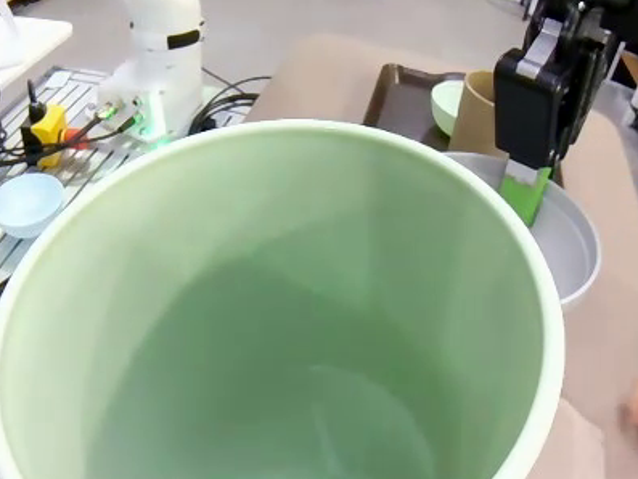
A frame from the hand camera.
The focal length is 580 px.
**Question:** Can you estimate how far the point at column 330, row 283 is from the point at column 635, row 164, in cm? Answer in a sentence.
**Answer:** Going straight from the point at column 635, row 164 to the point at column 330, row 283 covers 299.7 cm.

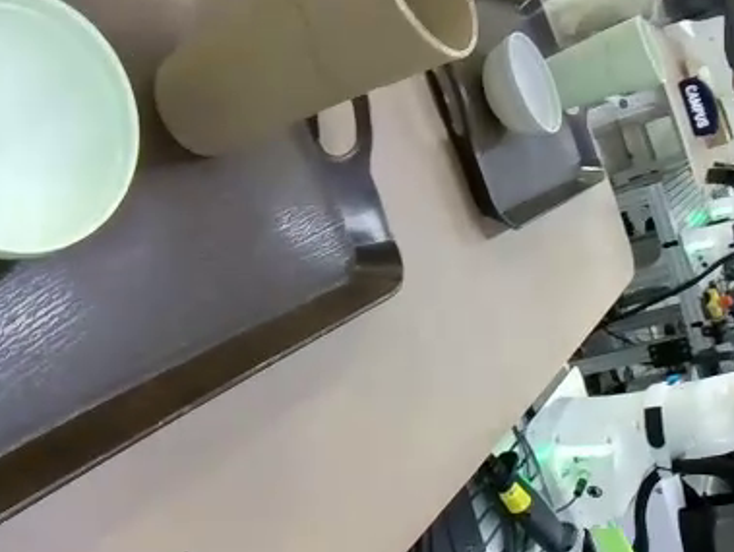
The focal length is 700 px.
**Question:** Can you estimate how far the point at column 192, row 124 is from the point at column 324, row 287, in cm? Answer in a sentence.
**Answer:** Going straight from the point at column 324, row 287 to the point at column 192, row 124 covers 14.0 cm.

